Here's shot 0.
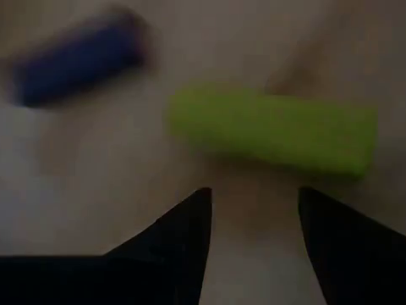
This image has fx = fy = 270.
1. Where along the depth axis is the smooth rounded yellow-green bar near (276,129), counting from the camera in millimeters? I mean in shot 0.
100 millimetres.
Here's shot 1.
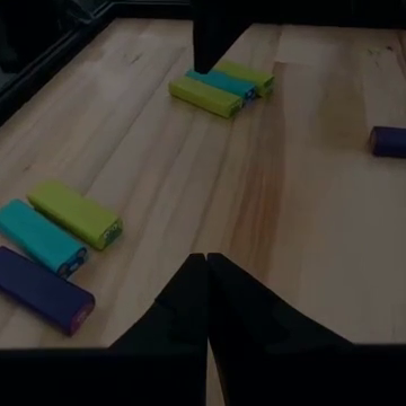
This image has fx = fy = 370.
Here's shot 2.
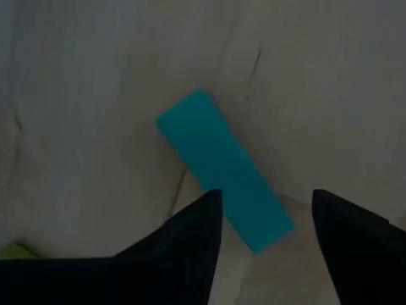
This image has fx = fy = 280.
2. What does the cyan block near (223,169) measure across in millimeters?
25 millimetres.
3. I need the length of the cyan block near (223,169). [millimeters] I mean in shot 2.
76 millimetres.
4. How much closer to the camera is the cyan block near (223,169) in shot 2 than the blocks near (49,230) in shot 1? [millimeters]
122 millimetres.
